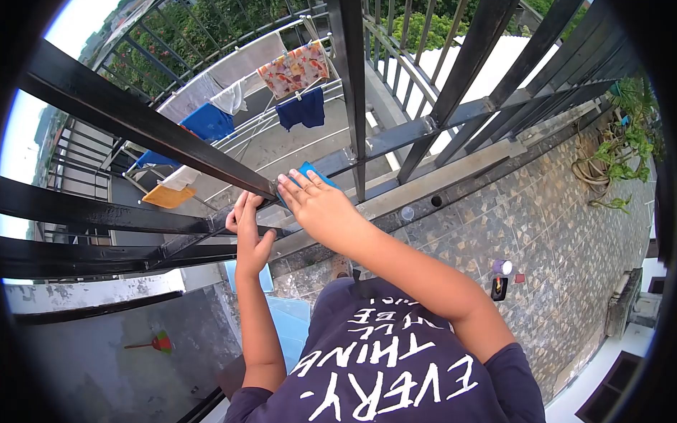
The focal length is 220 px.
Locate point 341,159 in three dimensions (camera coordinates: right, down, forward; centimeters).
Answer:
(0.5, -8.9, 37.4)

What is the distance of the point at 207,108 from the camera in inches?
44.87

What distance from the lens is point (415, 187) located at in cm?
93.5

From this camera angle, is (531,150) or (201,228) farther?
(531,150)

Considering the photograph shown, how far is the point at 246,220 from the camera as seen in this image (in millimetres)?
349

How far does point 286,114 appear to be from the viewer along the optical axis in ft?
3.956

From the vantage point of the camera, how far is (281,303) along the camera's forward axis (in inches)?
58.82

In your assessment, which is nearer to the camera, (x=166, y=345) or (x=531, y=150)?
(x=531, y=150)

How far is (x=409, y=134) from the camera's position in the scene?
1.200ft

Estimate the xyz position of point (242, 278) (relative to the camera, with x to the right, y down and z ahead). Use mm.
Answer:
(-169, 118, 352)

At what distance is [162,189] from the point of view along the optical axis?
131.0cm

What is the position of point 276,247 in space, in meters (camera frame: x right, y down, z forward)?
(-0.293, 0.169, 1.006)

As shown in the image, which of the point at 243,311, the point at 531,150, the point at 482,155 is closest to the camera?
the point at 243,311

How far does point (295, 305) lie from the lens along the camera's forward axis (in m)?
1.456

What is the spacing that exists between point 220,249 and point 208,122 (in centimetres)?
113.5

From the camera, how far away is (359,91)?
2499mm

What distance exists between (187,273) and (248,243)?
4.046 ft

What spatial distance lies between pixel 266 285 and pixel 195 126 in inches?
48.89

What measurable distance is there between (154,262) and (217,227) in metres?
0.253

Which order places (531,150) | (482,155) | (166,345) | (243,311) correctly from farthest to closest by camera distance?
(166,345) > (531,150) > (482,155) > (243,311)

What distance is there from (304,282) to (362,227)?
1.309 m

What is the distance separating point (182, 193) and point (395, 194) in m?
1.690
